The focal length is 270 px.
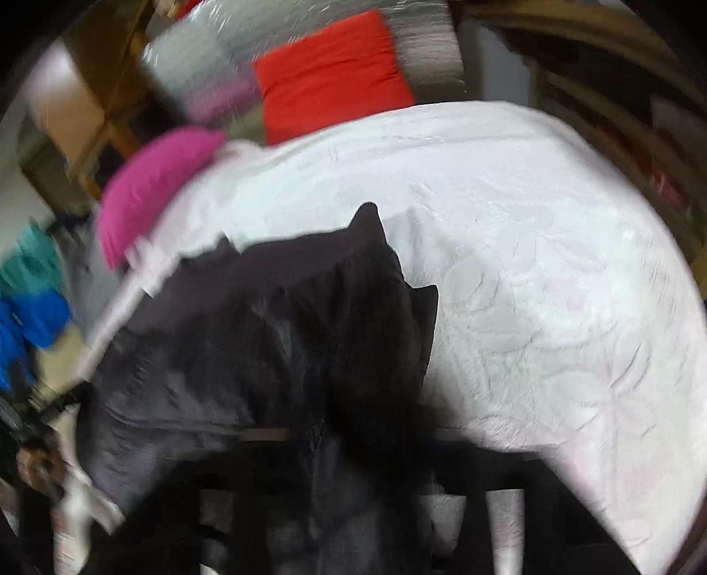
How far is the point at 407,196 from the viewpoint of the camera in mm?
283

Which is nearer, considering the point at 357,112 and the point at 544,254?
the point at 544,254

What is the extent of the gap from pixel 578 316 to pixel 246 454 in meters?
0.229

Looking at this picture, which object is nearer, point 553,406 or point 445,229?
point 553,406

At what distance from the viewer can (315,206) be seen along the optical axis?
12.89 inches

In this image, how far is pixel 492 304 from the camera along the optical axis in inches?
7.52

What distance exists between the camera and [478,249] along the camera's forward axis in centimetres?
21.9

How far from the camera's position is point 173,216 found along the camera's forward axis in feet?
1.632

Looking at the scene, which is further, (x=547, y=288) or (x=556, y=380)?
(x=547, y=288)

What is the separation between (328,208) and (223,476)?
306 millimetres

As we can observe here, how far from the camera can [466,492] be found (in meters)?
0.061

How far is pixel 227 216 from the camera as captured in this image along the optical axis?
42.1 cm

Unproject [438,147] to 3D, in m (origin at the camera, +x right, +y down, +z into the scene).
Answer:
(0.113, -0.227, 0.324)

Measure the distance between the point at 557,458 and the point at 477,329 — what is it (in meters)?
0.112

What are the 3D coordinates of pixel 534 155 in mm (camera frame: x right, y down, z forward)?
(235, -203, 264)

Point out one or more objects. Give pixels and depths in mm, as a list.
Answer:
- bedspread (553, 266): 189 mm

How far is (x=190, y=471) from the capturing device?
0.194 ft

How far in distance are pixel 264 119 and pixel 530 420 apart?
2.706ft
